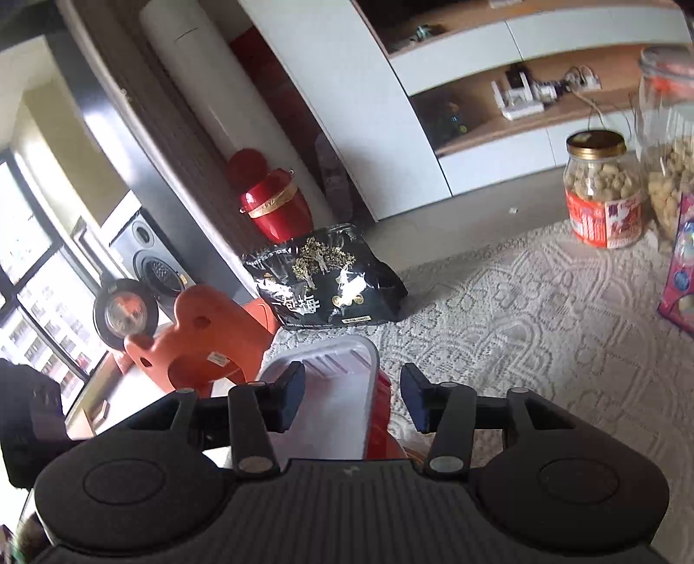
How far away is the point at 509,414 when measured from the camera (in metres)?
0.07

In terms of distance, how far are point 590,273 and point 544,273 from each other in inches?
2.66

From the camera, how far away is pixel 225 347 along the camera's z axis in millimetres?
653

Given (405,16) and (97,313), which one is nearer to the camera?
(405,16)

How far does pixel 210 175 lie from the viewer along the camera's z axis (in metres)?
1.42

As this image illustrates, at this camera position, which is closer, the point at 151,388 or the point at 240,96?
the point at 240,96

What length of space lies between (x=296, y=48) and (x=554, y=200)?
136.8 cm

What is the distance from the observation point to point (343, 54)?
1.19 m

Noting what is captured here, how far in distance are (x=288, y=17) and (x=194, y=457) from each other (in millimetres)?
1710

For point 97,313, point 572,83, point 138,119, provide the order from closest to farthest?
point 138,119
point 572,83
point 97,313

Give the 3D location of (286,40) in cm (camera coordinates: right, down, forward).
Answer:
(-31.5, -121.1, 118.1)

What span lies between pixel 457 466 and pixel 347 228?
374 millimetres

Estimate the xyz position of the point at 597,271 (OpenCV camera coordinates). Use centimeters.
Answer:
(32.1, -2.8, 33.2)

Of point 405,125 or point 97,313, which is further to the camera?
point 97,313

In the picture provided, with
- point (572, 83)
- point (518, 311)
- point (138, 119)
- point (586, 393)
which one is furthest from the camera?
point (572, 83)

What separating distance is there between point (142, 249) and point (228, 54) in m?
1.26

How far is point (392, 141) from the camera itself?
144.9 cm

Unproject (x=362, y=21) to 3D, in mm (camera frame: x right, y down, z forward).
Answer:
(48, -1208, 1059)

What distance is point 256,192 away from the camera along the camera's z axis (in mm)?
1349

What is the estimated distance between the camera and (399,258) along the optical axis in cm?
139.4

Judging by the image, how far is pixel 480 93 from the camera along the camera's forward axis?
1408 mm

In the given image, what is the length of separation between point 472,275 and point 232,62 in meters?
1.63

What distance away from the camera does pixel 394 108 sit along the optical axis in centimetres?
132.9
